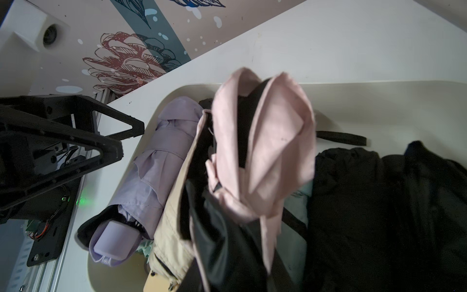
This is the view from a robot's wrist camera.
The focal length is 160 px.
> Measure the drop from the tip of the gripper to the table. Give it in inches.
5.1
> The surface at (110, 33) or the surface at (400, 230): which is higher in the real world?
surface at (110, 33)
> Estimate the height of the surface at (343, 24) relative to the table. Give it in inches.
0.0
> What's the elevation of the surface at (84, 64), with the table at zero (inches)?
2.9
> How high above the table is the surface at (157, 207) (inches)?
3.9
